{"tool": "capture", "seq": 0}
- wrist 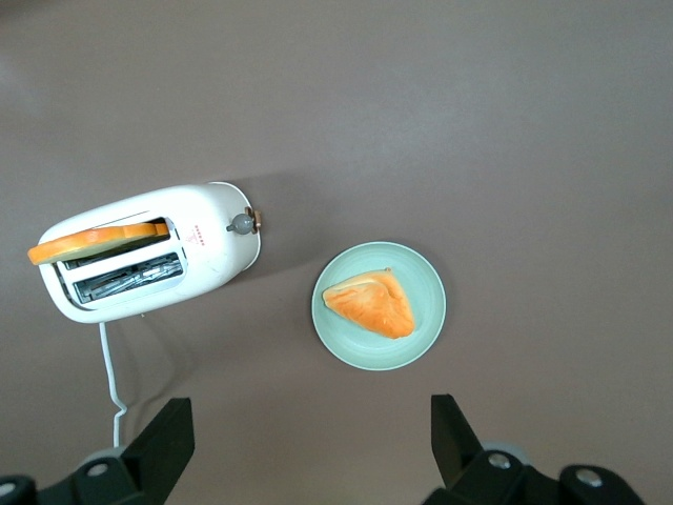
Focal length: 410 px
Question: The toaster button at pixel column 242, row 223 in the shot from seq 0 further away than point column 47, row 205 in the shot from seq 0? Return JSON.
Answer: {"result": false}

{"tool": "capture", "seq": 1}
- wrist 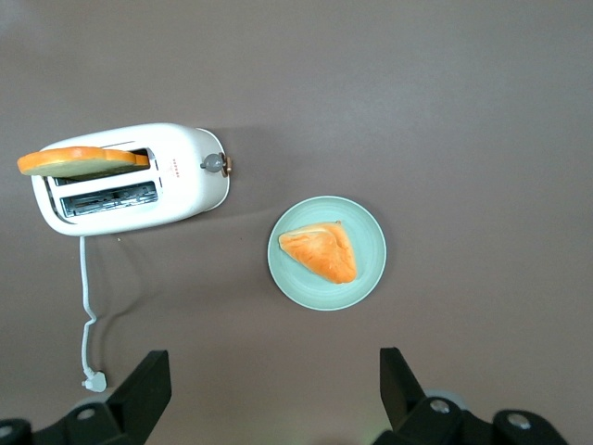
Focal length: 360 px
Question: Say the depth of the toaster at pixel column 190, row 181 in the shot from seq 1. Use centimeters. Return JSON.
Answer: {"result_cm": 45.1}

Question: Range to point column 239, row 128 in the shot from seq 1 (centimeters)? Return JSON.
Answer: {"result_cm": 59.7}

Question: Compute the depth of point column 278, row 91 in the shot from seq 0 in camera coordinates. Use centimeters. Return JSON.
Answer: {"result_cm": 57.9}

